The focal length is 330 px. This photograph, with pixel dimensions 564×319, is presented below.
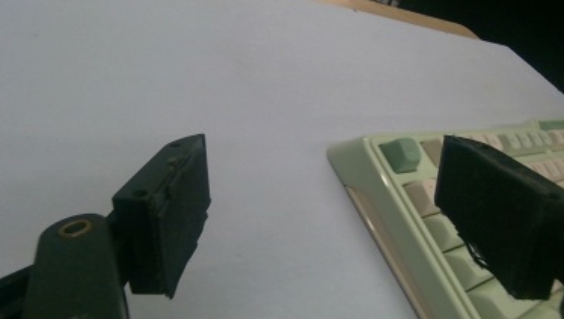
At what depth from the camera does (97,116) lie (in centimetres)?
16.1

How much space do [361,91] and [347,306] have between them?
189mm

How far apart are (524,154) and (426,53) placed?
0.207 m

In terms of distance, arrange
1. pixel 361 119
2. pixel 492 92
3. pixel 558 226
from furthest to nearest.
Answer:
pixel 492 92 > pixel 361 119 > pixel 558 226

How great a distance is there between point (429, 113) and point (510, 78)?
0.947 ft

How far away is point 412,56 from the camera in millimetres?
384

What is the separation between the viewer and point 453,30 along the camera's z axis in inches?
23.32

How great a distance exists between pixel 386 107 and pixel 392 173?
12.0 centimetres

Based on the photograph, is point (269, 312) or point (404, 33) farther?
point (404, 33)

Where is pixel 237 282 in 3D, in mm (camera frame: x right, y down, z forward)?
(-18, 50, 135)

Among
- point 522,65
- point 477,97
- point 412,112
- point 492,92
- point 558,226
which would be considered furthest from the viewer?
point 522,65

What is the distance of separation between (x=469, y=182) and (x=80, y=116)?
0.165m

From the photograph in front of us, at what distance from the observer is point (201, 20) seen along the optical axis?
0.840 ft

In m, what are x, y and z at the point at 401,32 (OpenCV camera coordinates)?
(0.160, -0.170, 0.428)

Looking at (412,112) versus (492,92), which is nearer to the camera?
(412,112)

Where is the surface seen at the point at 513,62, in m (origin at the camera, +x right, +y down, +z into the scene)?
(0.405, -0.170, 0.555)

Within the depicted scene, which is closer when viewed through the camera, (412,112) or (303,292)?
(303,292)

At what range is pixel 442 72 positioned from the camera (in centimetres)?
38.7

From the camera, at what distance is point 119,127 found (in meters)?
0.162

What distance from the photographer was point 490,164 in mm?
82

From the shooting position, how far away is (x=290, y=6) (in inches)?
13.50

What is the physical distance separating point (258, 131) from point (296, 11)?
201mm

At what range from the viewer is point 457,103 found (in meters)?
0.346
